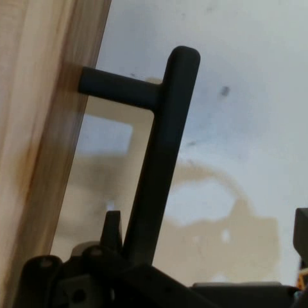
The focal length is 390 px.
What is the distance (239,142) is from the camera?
266 mm

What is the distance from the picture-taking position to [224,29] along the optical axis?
0.874 feet

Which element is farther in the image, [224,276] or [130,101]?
[224,276]

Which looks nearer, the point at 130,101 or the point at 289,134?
the point at 130,101

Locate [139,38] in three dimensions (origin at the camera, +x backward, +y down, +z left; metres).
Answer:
(-0.260, -0.078, 0.010)

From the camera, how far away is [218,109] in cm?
26.5

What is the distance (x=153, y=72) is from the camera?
261mm

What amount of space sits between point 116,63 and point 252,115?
98 millimetres

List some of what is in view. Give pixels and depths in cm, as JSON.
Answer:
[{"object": "matt black bar handle", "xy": [163, 154], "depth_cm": 19.0}]

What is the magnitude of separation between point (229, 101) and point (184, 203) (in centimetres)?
7.6

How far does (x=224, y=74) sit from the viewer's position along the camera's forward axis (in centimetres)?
26.6

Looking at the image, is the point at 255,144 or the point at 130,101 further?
the point at 255,144

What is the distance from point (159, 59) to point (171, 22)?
0.026 m

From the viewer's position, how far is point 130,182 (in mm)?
257

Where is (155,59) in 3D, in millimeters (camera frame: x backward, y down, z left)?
(-261, -63, -1)

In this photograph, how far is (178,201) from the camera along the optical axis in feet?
0.856

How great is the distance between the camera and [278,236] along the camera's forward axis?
10.50 inches

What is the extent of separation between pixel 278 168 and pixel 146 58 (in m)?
0.116
